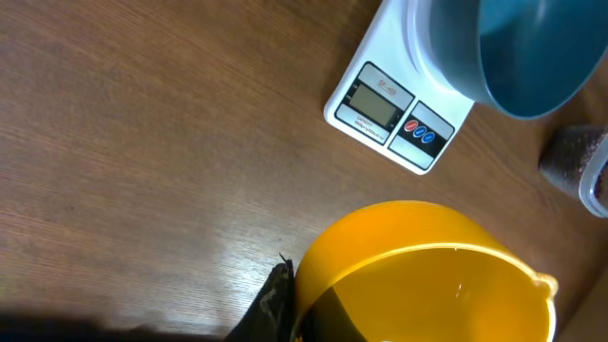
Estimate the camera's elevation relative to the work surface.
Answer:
25.3 centimetres
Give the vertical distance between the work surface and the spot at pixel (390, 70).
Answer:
2.2 centimetres
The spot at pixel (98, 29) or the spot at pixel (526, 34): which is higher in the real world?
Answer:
The spot at pixel (526, 34)
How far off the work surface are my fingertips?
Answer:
18.3 centimetres
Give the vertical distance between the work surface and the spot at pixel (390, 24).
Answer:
2.3 centimetres
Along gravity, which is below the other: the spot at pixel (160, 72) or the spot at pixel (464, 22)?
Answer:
The spot at pixel (160, 72)
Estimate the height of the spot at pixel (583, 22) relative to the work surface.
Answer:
8.2 centimetres
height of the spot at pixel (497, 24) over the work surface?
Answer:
3.7 centimetres
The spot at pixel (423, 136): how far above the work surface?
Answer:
1.9 centimetres
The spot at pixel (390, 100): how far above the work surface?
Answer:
2.0 centimetres
